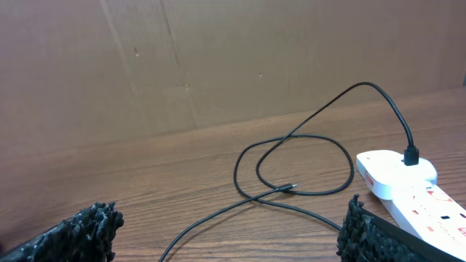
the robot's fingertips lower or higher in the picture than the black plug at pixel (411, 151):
Lower.
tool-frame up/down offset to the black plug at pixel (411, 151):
65 millimeters down.
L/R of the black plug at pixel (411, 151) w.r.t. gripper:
Right.
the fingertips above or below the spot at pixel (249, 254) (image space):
Above.
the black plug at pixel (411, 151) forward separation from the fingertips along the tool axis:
167 millimeters.
